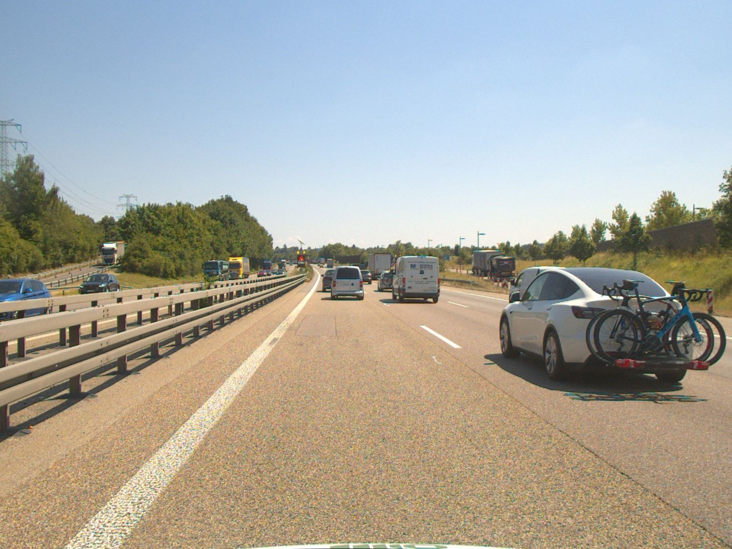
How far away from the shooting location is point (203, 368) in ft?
38.0

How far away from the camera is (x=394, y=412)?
8.23m

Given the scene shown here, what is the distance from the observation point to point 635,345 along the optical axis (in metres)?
9.29

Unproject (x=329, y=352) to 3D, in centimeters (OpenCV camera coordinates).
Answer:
(-72, 144, 1430)

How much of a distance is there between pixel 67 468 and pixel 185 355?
7.91 meters

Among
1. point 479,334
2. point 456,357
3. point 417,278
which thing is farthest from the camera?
point 417,278

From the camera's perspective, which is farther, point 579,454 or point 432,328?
point 432,328

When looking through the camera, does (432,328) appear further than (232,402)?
Yes

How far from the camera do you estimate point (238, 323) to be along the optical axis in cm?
2179

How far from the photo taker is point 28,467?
5.77m

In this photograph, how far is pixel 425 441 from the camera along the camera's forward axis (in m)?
6.75

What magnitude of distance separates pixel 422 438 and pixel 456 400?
215 centimetres

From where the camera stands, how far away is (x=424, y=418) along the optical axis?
797 centimetres

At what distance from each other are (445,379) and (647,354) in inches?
114

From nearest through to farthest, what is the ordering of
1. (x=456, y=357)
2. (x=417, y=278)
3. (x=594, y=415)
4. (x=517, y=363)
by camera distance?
1. (x=594, y=415)
2. (x=517, y=363)
3. (x=456, y=357)
4. (x=417, y=278)

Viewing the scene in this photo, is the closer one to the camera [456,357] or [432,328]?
[456,357]

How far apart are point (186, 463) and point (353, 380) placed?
486cm

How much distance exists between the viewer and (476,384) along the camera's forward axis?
33.7ft

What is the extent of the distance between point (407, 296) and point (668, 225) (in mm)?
47041

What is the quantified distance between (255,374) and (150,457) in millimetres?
4916

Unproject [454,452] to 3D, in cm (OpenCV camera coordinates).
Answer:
(78, 148, 646)

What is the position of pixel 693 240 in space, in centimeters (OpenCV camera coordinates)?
(2576, -255, 5865)

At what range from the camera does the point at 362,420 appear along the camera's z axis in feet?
25.3
